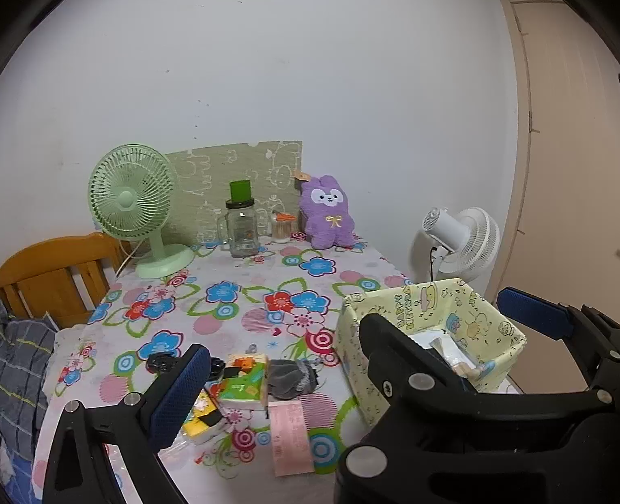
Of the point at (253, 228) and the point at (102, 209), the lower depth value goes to the point at (102, 209).
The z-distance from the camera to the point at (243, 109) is 23.5 inches.
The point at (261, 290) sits 19.0 inches from the camera.
